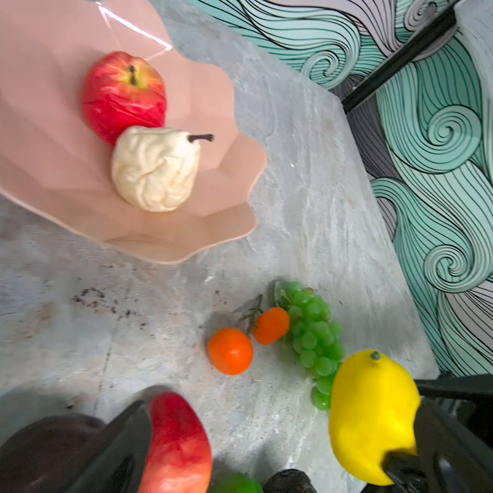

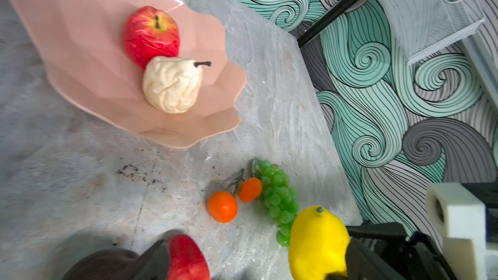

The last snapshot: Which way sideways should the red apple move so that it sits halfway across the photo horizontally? right
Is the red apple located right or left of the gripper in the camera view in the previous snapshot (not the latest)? left
